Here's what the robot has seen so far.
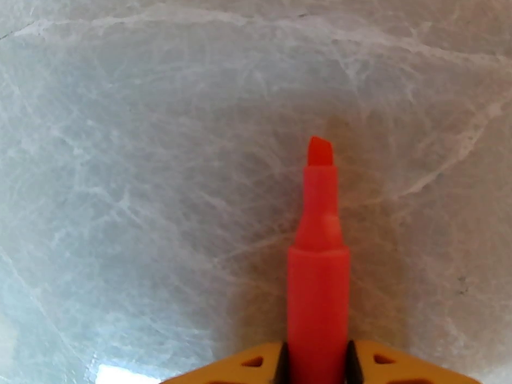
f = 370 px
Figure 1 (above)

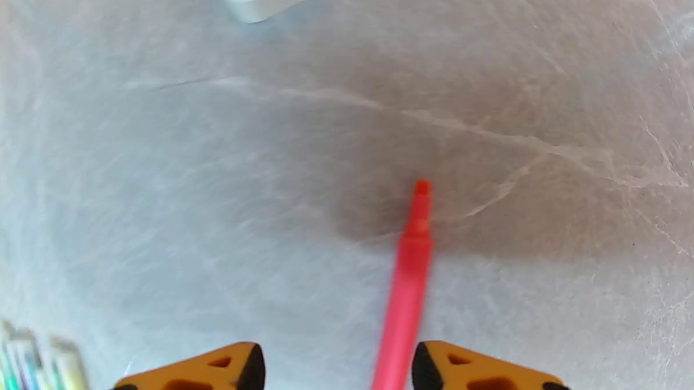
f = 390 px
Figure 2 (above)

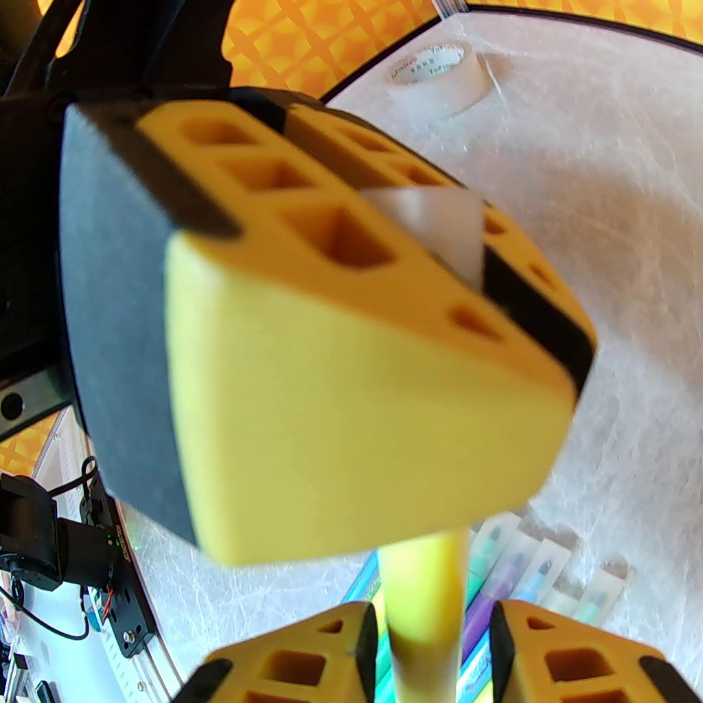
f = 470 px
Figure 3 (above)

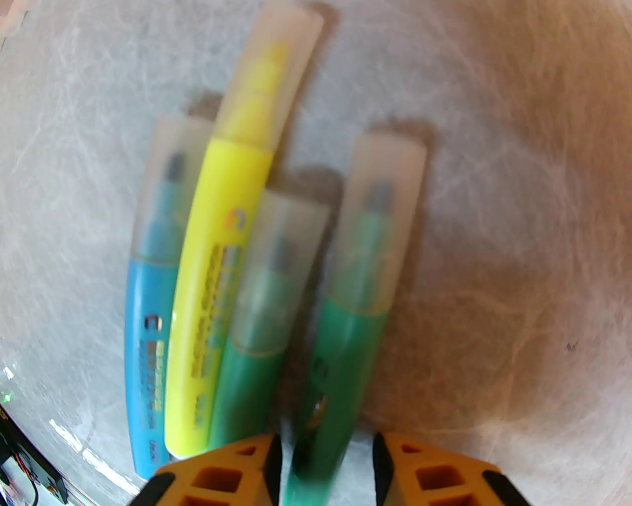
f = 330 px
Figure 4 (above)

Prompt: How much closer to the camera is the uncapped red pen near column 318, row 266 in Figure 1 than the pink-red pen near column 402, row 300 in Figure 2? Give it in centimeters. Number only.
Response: 7.5

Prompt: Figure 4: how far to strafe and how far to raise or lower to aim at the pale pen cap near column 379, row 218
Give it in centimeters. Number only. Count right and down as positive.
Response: (+1.1, -6.3)

